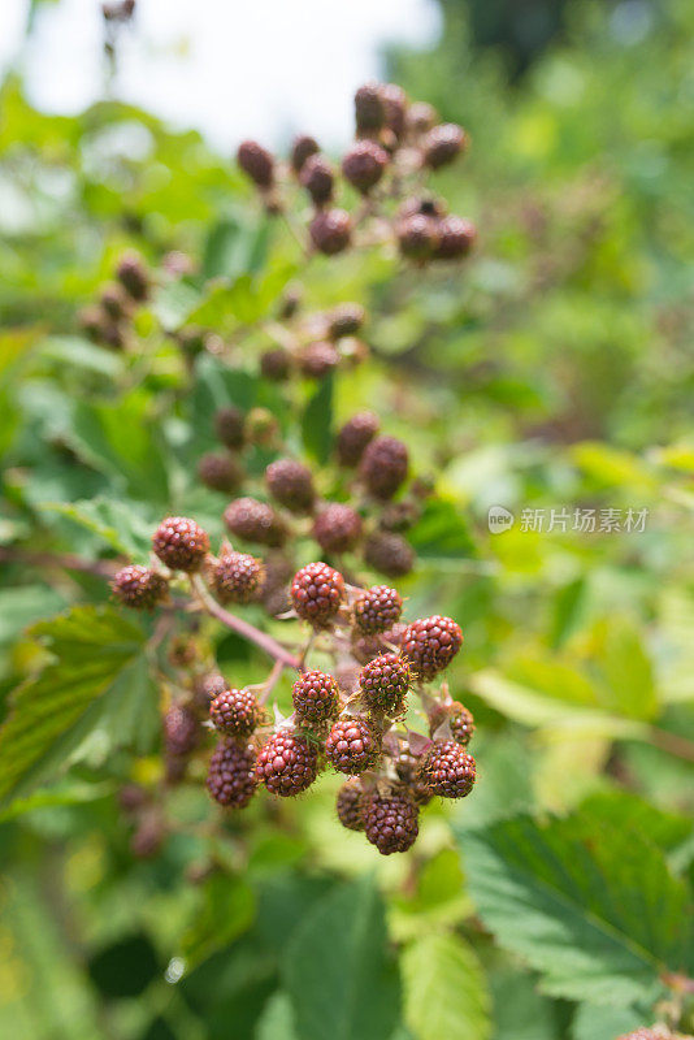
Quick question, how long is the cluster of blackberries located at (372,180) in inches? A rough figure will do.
4 inches.
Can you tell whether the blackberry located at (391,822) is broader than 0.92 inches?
No.
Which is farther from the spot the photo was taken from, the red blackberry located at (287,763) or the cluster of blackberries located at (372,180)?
The cluster of blackberries.
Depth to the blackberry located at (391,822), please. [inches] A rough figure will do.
8 inches.
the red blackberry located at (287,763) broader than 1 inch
No.
